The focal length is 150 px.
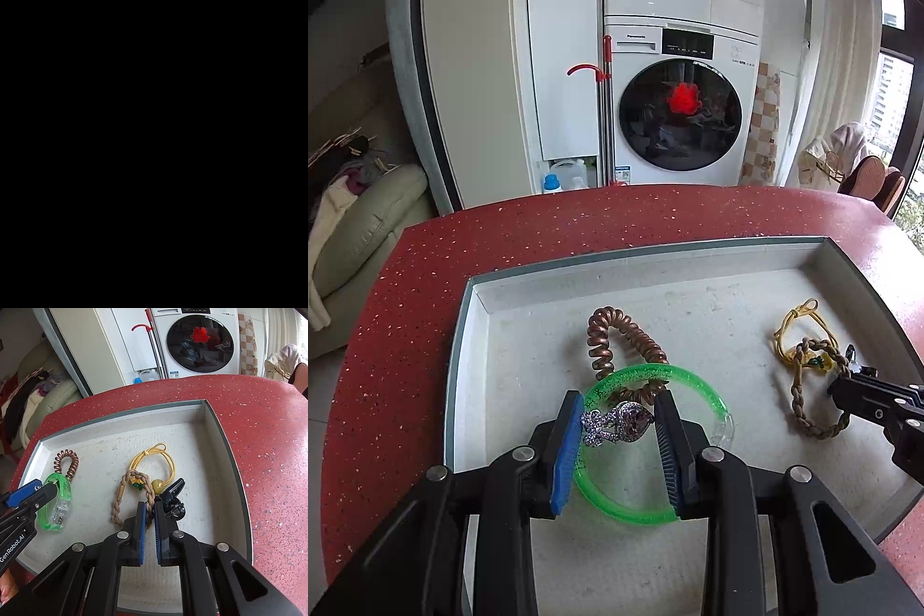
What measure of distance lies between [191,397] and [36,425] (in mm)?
920

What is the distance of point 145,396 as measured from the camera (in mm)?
262

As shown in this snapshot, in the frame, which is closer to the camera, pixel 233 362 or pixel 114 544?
pixel 114 544

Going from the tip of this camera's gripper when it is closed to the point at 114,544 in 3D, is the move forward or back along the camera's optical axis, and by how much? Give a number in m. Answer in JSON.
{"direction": "back", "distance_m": 0.065}

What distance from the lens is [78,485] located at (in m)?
0.170

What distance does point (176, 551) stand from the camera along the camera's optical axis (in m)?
0.063

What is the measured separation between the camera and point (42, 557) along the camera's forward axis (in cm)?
11.9

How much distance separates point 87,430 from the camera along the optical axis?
0.662 ft

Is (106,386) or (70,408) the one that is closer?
(70,408)

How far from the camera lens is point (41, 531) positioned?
0.141 meters

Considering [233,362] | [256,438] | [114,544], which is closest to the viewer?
[114,544]

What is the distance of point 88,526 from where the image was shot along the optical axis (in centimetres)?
13.6

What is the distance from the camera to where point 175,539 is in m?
0.067

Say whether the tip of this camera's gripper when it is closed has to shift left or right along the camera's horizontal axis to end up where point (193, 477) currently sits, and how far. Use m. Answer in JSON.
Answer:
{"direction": "right", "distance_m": 0.045}

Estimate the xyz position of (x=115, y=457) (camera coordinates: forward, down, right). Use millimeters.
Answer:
(181, -5, -48)

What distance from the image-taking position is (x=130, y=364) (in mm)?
982

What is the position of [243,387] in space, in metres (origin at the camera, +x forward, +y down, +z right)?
(0.227, -0.152, 0.180)

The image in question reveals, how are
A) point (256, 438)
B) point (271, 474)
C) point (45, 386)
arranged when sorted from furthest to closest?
point (45, 386) > point (256, 438) > point (271, 474)

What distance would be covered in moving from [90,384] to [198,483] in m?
1.022

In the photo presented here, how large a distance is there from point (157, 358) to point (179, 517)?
96.6 centimetres

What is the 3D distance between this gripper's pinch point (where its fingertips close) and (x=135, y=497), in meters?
0.024

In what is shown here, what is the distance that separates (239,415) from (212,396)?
63mm

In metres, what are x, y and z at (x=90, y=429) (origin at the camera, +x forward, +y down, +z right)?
(0.201, -0.049, -0.095)

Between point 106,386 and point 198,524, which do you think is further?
point 106,386

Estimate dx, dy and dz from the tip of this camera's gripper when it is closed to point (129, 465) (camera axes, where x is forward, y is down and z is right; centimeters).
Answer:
(4.3, -4.0, -2.5)

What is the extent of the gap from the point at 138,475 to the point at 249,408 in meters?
0.208

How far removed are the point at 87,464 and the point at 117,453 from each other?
4.6 cm
